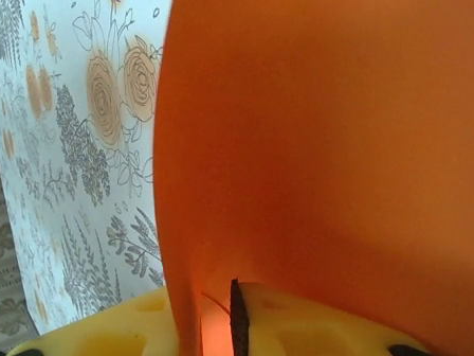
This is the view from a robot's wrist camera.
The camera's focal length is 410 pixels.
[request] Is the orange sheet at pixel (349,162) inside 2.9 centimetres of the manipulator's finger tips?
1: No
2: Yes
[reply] 1
